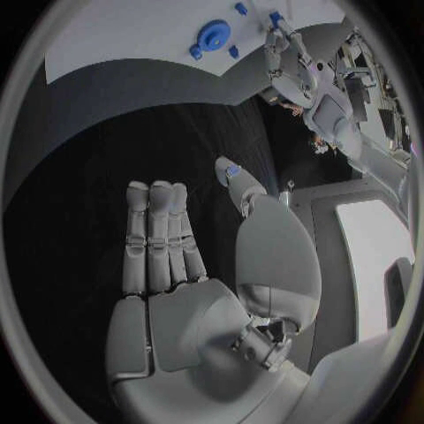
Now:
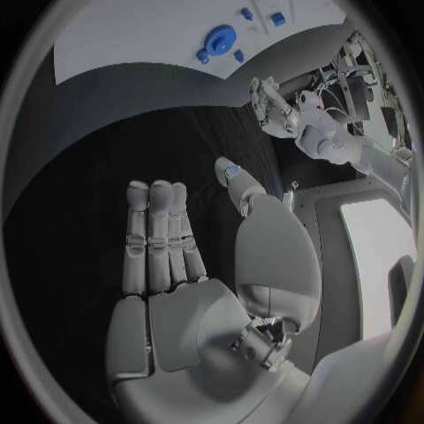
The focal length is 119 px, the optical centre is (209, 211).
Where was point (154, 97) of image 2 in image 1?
[147, 94]
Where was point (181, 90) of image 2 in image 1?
[175, 87]
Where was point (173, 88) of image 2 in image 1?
[167, 85]
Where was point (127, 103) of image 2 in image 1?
[120, 100]
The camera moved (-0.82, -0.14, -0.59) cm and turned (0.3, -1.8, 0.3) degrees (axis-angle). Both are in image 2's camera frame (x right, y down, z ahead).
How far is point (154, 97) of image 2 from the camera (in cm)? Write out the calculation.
In image 1: (147, 94)
Lens distortion: too large to triangulate
Depth by eye ≈ 22.1 cm
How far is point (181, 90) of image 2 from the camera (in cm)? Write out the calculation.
In image 1: (175, 87)
Lens distortion: too large to triangulate
Depth by eye ≈ 25.6 cm
